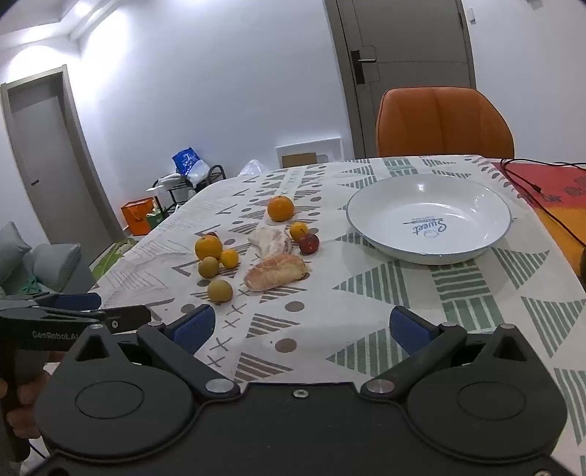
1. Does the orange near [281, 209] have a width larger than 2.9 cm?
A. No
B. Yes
B. Yes
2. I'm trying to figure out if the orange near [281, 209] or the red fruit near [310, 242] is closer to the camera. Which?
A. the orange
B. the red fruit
B. the red fruit
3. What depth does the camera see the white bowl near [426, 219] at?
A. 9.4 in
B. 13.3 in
B. 13.3 in
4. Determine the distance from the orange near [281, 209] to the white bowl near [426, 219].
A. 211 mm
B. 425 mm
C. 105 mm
A. 211 mm
